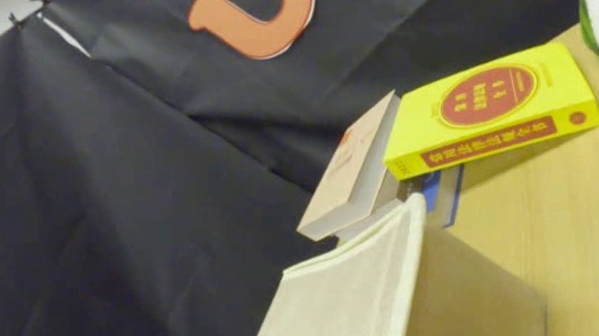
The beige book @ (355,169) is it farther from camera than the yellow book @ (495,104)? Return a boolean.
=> true
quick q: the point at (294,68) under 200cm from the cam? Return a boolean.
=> true
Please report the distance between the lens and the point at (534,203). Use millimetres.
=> I'd estimate 319mm.
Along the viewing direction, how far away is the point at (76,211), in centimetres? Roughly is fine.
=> About 90cm from the camera.
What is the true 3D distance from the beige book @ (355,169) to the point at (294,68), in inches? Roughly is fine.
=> Straight line: 19in.
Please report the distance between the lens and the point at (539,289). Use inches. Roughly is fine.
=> Around 10in.
